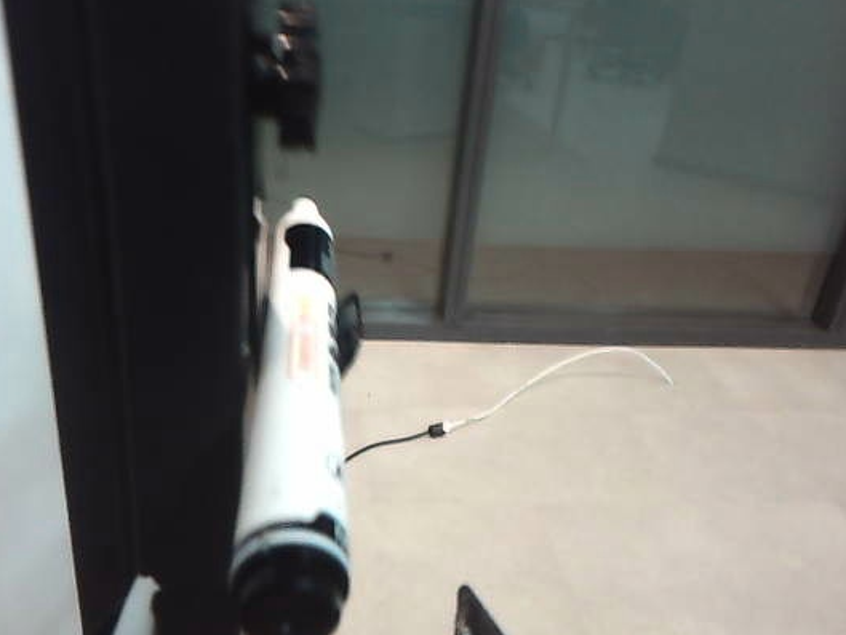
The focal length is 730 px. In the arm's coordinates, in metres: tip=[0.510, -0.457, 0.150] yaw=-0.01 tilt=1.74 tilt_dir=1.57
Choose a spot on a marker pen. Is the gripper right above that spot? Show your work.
Marker pen: pixel (291, 427)
Spot straight below the gripper: (307, 595)
Offset right in the image ≈ -0.005 m
Offset up in the image ≈ 0.020 m
Image right, in the arm's axes = (cos(yaw), sin(yaw)) = (cos(-0.01), sin(-0.01)) = (1.000, -0.010)
Image up, in the arm's axes = (-sin(yaw), cos(yaw)) = (0.010, 1.000)
Move = offset right × image right + offset up × image up = -0.005 × (1.000, -0.010) + 0.020 × (0.010, 1.000) = (-0.005, 0.020) m
Goal = tip + move = (0.510, -0.457) + (-0.005, 0.020) = (0.505, -0.437) m
Length of the move = √((-0.005)² + 0.020²) = 0.021 m
Lined up (within 0.02 m)? 0.021 ≥ 0.02, so no
